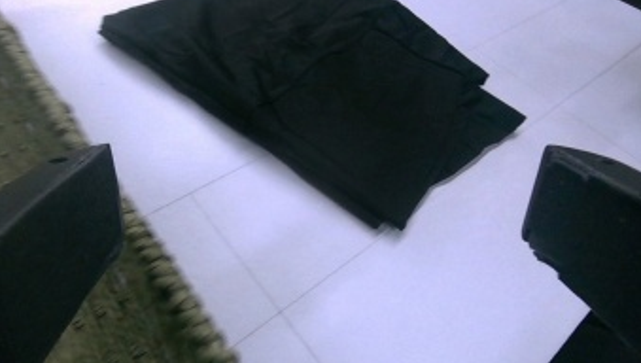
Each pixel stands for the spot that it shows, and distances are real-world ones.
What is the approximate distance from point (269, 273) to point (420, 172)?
122 millimetres

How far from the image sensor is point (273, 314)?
209 millimetres

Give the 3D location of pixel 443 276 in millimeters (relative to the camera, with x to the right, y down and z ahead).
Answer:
(71, 56, 241)

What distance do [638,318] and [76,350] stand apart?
20.6cm

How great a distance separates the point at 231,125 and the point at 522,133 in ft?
0.743

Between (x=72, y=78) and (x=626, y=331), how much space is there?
1.096 feet

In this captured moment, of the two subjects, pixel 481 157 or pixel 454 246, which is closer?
pixel 454 246

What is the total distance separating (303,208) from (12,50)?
16.4 centimetres

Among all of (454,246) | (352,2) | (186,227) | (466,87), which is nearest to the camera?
(186,227)

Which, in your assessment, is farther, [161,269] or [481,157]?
[481,157]

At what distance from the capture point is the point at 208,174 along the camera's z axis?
257 millimetres

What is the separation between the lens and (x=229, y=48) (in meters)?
0.317

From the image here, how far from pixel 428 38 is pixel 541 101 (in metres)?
0.111

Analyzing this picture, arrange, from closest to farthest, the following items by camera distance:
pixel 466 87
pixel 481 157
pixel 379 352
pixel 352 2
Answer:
1. pixel 379 352
2. pixel 481 157
3. pixel 466 87
4. pixel 352 2

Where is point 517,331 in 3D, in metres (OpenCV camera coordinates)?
(0.107, 0.082, 0.227)

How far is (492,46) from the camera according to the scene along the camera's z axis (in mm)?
408

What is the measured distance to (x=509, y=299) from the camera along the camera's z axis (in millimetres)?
239

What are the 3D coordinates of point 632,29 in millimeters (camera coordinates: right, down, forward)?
(342, -167, 477)

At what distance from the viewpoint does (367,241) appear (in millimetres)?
247

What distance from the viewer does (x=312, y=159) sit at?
0.258 meters

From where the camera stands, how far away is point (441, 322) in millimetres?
223

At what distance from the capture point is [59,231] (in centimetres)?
6.6

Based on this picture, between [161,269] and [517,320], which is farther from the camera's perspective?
[517,320]
